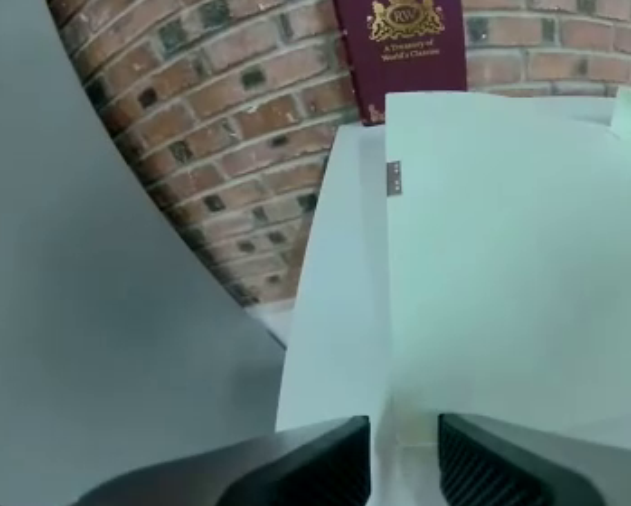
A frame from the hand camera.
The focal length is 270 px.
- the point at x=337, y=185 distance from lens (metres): 0.286
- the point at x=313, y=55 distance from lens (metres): 0.367
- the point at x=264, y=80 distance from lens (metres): 0.401
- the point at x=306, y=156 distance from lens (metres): 0.477
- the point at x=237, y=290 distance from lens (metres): 0.744
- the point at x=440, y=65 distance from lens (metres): 0.305
